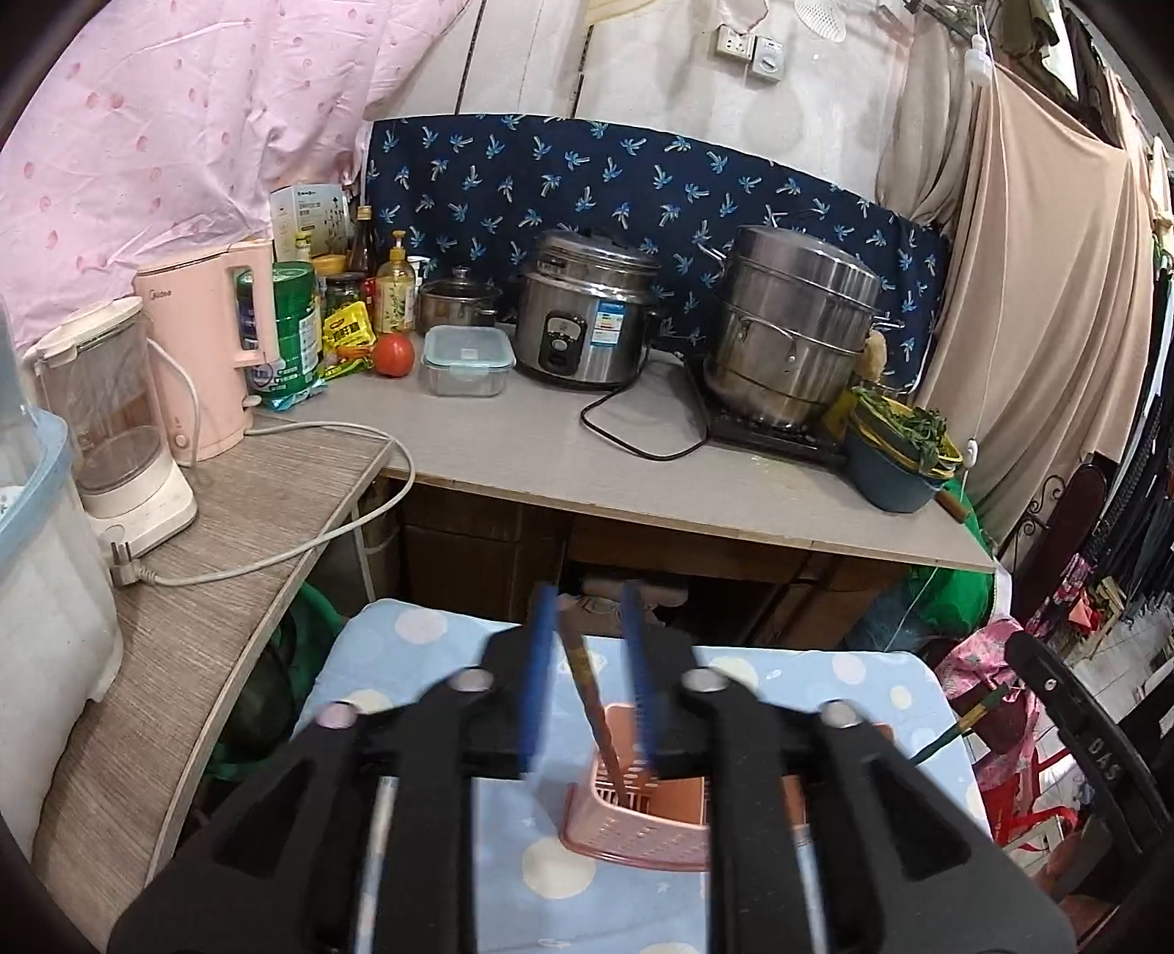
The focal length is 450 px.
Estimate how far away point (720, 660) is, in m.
0.408
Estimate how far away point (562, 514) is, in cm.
71.4
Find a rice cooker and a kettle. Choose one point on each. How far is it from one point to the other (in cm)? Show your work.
Rice cooker: at (585, 306), depth ~ 70.1 cm
Kettle: at (210, 356), depth ~ 36.6 cm
Offset across the image ~ 44.8 cm
Depth offset = 70.1 - 36.6 = 33.5 cm
Distance = sqrt(offset across the image**2 + depth offset**2) = sqrt(44.8**2 + 33.5**2) = 55.9 cm
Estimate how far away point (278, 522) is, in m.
0.364
